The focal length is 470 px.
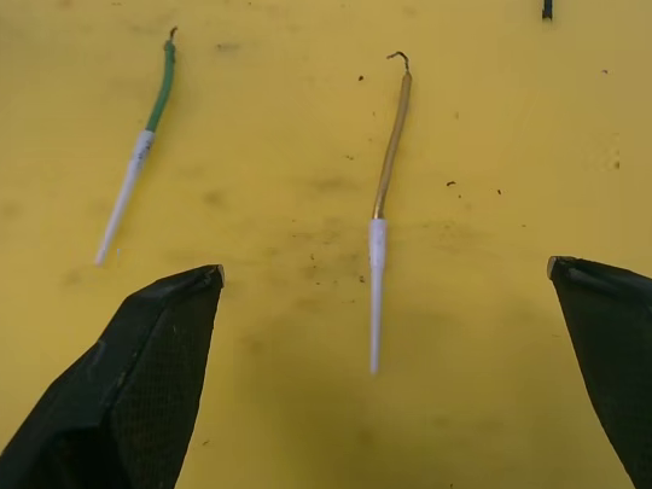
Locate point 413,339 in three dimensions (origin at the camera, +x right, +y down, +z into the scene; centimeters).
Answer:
(2.4, 2.6, 13.1)

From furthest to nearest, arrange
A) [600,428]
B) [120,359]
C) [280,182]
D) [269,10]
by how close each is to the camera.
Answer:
[269,10] > [280,182] > [600,428] > [120,359]

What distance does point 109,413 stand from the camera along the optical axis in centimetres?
6.0

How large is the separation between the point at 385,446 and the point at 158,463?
0.063 meters

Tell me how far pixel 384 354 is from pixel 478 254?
4.2 cm

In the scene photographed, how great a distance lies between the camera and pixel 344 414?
0.121 meters

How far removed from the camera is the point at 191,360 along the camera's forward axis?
86 millimetres

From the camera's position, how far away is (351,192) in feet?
0.488

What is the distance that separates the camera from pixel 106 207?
144mm

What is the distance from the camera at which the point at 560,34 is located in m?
0.178

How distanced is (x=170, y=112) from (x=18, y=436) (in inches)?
4.73

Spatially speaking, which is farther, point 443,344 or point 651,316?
point 443,344

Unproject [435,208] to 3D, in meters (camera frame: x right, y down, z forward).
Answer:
(0.035, -0.011, 0.147)

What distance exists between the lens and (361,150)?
15.5cm

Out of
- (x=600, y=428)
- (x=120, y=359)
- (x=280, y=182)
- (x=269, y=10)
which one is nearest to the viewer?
(x=120, y=359)

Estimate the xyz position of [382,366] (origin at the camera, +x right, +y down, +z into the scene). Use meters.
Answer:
(0.015, 0.033, 0.128)

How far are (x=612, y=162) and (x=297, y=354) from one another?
4.91 inches

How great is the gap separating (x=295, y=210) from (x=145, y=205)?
0.045m

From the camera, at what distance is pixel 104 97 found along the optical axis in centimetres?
15.9

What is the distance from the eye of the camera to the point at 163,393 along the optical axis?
7.3cm

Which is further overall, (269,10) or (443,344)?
(269,10)

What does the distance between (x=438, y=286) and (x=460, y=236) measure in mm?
18

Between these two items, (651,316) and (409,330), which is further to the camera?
(409,330)
